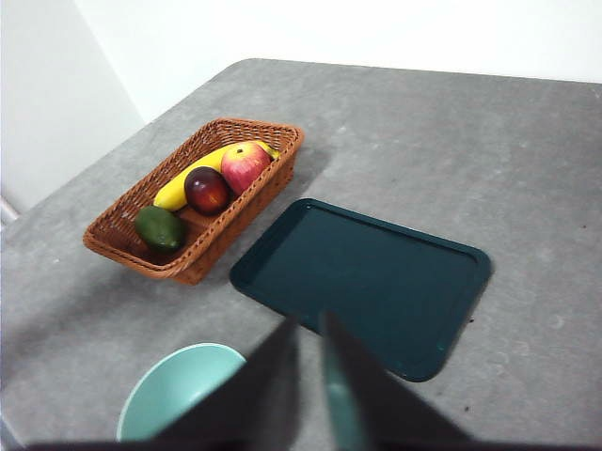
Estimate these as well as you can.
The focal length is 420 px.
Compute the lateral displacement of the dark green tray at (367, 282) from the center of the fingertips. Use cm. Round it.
Right 6 centimetres.

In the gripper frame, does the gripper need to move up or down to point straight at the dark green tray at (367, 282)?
Down.

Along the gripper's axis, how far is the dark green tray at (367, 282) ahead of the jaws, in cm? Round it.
Approximately 31 centimetres.

